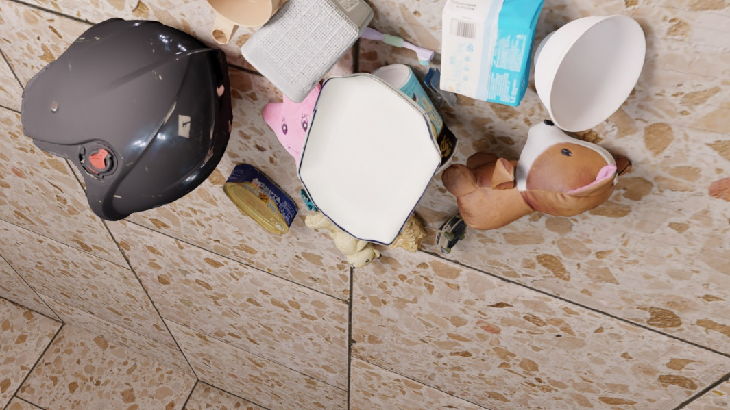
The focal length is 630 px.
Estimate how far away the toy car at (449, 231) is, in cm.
97.3
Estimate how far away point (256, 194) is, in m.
1.092
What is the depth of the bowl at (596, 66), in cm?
61.8
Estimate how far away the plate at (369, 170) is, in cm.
74.9
